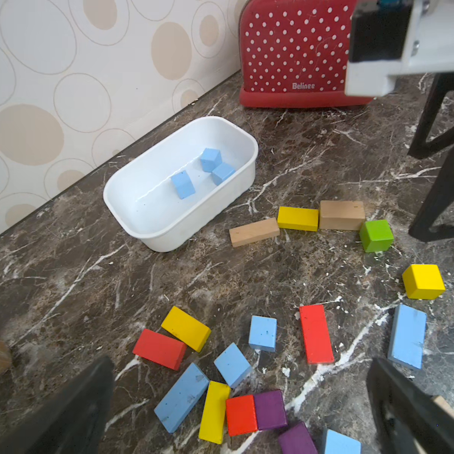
How far the fingers are from the blue cube at 232,365? Use mm.
Answer: 206
State the distance between the gripper fingertips and the white bin at 155,240. Use mm.
Answer: 287
